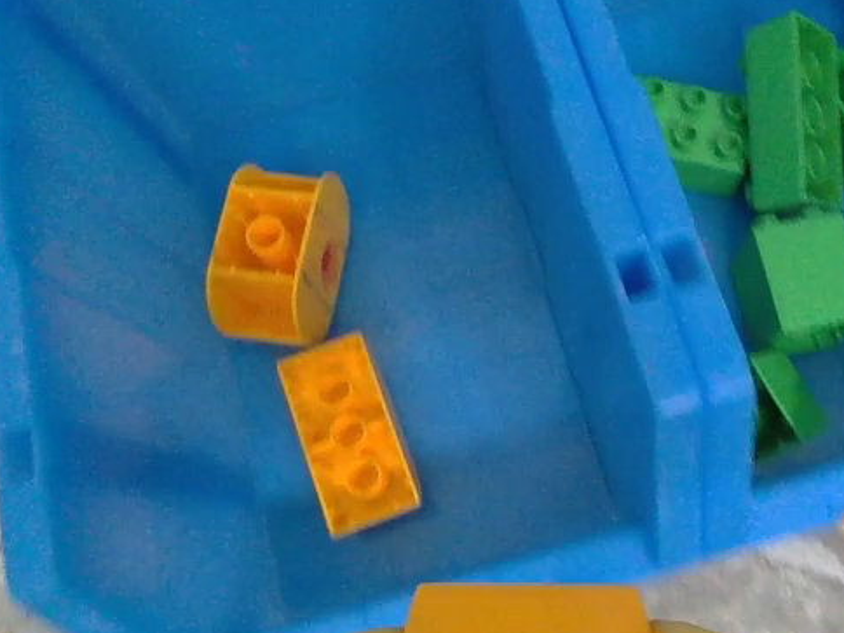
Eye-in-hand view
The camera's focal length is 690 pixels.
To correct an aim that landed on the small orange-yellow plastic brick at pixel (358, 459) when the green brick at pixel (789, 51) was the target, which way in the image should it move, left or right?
Right
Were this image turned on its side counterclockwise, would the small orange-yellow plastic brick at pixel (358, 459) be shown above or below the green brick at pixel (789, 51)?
Below
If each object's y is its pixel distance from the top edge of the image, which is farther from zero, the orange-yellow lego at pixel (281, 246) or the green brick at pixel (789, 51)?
The orange-yellow lego
